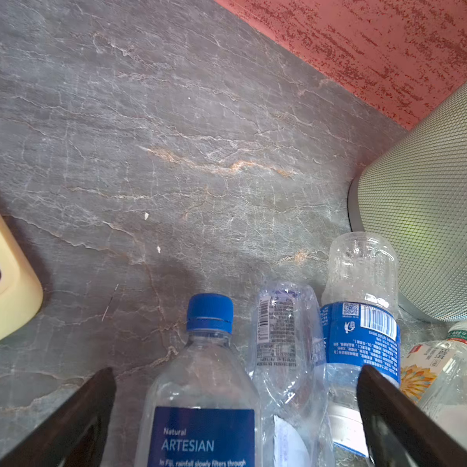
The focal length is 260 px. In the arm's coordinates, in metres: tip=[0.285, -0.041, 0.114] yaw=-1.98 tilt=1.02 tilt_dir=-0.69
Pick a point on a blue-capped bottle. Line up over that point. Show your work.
Blue-capped bottle: at (201, 423)
Where the gripper would land: (194, 383)
Offset right in the picture ~ 0.002 m
Offset up in the picture ~ -0.015 m
Picture right, in the arm's axes = (cos(yaw), sin(yaw)) = (cos(-1.98), sin(-1.98)) = (-0.398, -0.917)
Picture up, in the arm's axes = (-sin(yaw), cos(yaw)) = (0.917, -0.398)
Move = offset right * picture right + offset up * picture up = 0.002 * (-0.398, -0.917) + (-0.015) * (0.917, -0.398) = (-0.015, 0.004) m
Goal = tip + move = (0.285, -0.041) + (-0.015, 0.004) = (0.270, -0.037) m
Length of the move = sqrt((-0.015)**2 + 0.004**2) = 0.016 m
Already lined up (within 0.02 m)? 0.016 < 0.02, so yes
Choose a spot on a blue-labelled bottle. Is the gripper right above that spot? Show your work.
Blue-labelled bottle: at (359, 297)
Where the gripper would land: (194, 383)
Offset right in the picture ~ 0.137 m
Offset up in the picture ~ 0.057 m
Picture right, in the arm's axes = (cos(yaw), sin(yaw)) = (cos(-1.98), sin(-1.98)) = (-0.398, -0.917)
Picture up, in the arm's axes = (-sin(yaw), cos(yaw)) = (0.917, -0.398)
Move = offset right * picture right + offset up * picture up = 0.137 * (-0.398, -0.917) + 0.057 * (0.917, -0.398) = (-0.002, -0.148) m
Goal = tip + move = (0.285, -0.041) + (-0.002, -0.148) = (0.283, -0.189) m
Length of the move = sqrt((-0.002)**2 + (-0.148)**2) = 0.148 m
Lined up (within 0.02 m)? 0.148 >= 0.02, so no
